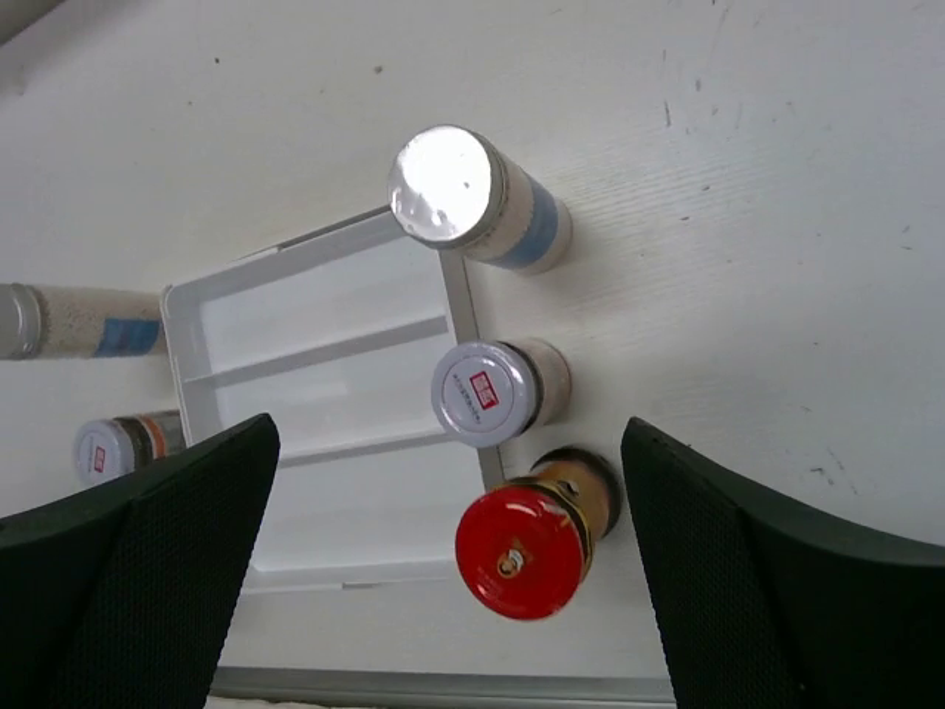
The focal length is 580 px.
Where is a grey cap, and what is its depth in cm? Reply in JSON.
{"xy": [483, 390], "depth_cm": 32.9}
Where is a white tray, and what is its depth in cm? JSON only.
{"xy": [322, 331], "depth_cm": 48.0}
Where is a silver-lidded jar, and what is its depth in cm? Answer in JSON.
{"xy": [461, 198], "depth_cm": 26.9}
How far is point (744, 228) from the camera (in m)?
0.35
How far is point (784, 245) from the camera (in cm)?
34.6
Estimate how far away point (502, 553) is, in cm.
28.3
